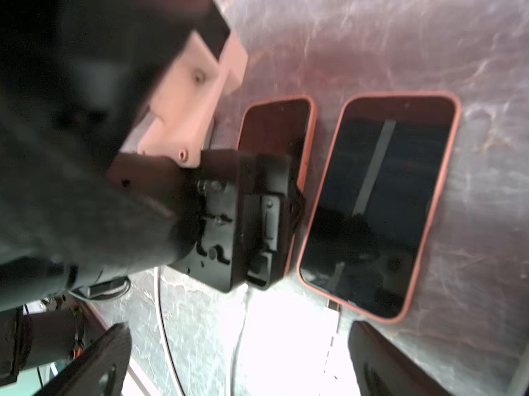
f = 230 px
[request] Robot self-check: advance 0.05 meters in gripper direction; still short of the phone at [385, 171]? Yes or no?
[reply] yes
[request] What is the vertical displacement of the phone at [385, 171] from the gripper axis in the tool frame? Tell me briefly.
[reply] 0.032 meters up in the tool frame.
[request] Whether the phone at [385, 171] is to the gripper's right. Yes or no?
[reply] yes
